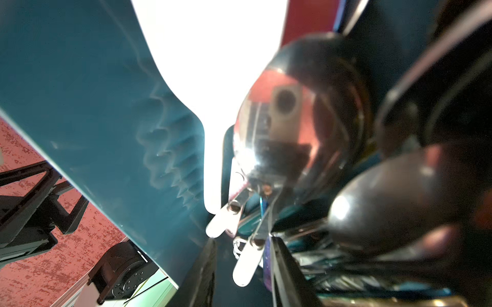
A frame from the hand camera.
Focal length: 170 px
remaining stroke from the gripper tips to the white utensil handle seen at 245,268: 7 millimeters.
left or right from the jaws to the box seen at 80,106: Left.
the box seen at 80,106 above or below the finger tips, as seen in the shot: Above.
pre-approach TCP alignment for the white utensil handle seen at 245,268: 1 millimeter right and 28 millimeters down.
